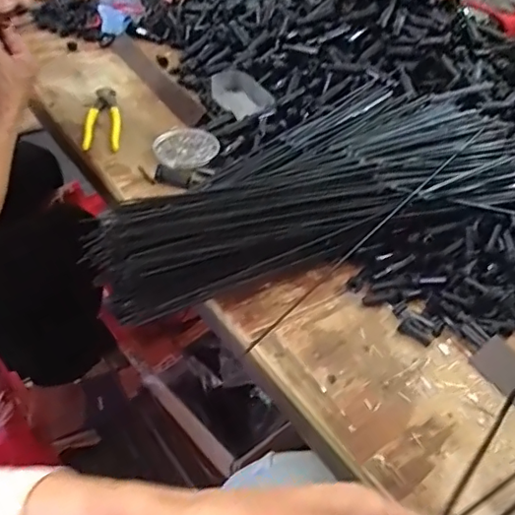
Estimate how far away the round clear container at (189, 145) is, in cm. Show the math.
Edge pixels: (151, 148), (220, 148)
Physical span parallel to the image plane ≈ 10.0 cm
Apparent span = 220 - 151 = 69 px
Focal length ≈ 550 px
Distance from the camera = focal length × physical span / apparent span = 550 × 10.0 / 69 = 79.7 cm
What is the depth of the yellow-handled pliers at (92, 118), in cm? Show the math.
Edge pixels: (97, 90), (91, 148)
Physical span parallel to the image plane ≈ 8.7 cm
Apparent span = √((97 - 91)² + (148 - 90)²) = 58 px
Distance from the camera = focal length × physical span / apparent span = 550 × 8.7 / 58 = 82.5 cm
